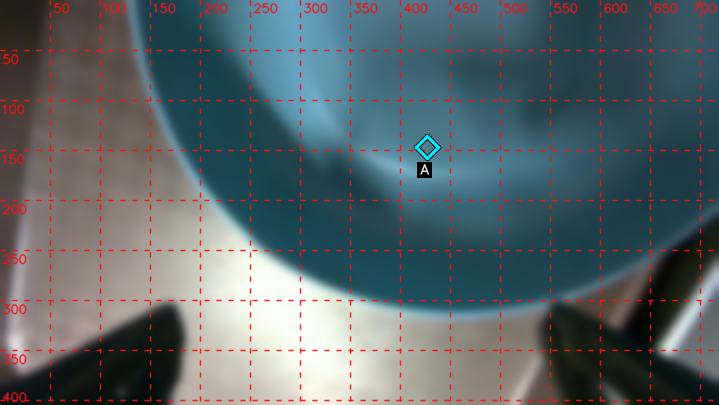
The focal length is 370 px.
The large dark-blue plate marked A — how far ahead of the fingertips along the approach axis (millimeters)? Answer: Around 86 mm forward.
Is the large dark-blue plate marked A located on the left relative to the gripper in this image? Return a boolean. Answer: false
